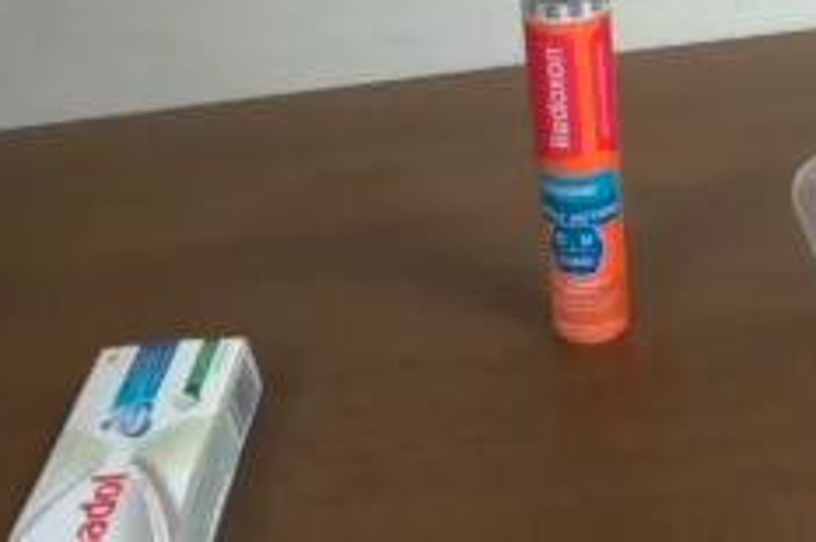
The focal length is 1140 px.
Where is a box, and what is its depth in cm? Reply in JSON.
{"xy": [117, 508], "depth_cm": 32.2}
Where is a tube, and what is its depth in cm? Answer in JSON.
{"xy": [572, 145], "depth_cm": 36.3}
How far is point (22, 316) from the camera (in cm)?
46.0
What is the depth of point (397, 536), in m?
0.338
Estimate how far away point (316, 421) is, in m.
0.387
